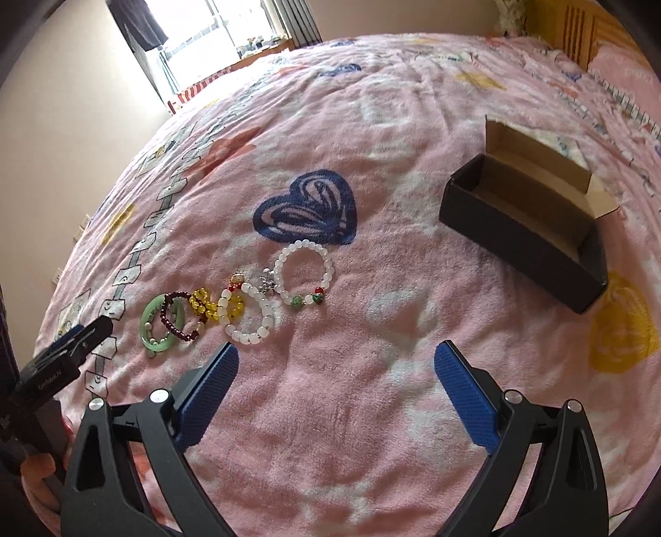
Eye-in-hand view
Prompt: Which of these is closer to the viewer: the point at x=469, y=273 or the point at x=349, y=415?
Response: point at x=349, y=415

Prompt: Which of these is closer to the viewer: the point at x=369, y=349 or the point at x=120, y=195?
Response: point at x=369, y=349

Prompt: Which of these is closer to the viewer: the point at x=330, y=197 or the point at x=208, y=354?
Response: point at x=208, y=354

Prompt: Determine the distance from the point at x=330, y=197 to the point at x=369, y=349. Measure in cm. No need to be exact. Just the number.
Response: 17

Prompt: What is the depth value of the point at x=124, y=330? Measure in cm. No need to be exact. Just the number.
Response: 26

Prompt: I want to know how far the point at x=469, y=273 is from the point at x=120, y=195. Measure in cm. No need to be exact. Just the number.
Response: 80

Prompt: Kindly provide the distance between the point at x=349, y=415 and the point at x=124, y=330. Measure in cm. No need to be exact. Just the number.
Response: 31

